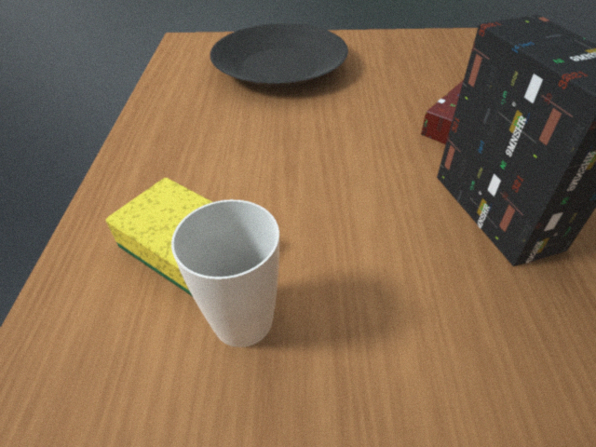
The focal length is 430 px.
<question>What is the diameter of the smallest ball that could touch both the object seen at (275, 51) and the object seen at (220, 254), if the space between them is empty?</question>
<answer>27 centimetres</answer>
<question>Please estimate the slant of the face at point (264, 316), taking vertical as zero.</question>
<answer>7°</answer>
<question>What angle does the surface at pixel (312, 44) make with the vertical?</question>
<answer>61°</answer>
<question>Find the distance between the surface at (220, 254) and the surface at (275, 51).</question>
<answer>41 centimetres</answer>
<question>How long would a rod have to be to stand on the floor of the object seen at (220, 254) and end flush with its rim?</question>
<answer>8 centimetres</answer>
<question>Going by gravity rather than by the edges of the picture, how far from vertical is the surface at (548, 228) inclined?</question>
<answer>0°</answer>
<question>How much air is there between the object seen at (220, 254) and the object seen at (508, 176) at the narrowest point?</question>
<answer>18 centimetres</answer>
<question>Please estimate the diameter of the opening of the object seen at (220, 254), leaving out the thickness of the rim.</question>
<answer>6 centimetres</answer>
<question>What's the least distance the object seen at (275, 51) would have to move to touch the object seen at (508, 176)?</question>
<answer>19 centimetres</answer>
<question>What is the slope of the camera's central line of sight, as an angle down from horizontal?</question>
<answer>46°</answer>
